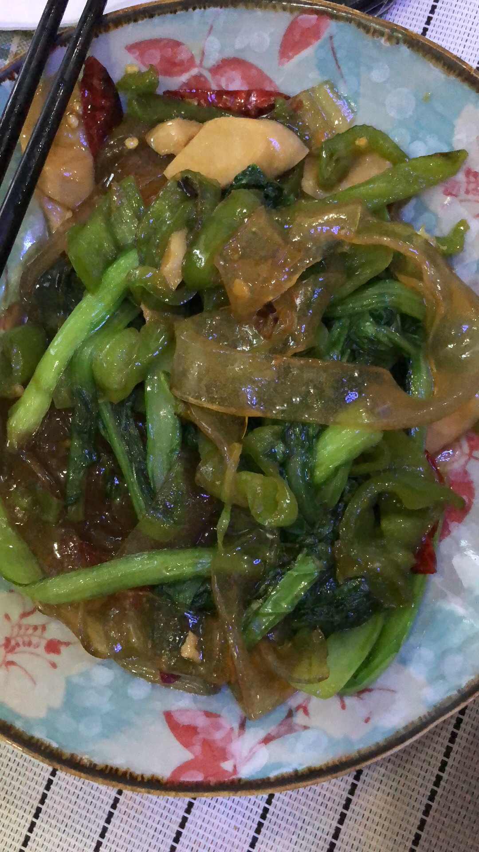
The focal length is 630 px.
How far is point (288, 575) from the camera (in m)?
0.169
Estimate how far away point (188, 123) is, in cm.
18.1
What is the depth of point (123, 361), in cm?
17.0
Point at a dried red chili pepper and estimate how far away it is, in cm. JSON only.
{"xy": [232, 100], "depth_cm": 18.7}
